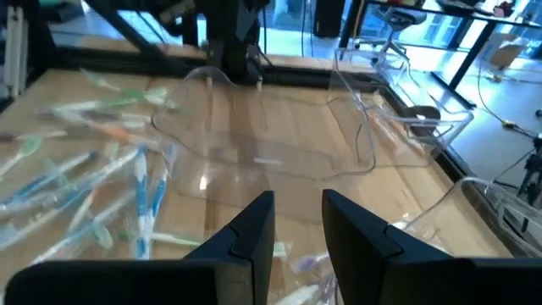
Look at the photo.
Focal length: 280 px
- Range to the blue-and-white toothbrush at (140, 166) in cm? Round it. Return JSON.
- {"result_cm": 35}
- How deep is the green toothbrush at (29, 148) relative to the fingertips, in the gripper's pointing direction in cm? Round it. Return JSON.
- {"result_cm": 24}
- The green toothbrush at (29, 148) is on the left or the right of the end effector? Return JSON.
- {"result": "left"}
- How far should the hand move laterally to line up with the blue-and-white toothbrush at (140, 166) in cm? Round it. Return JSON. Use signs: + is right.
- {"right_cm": -18}
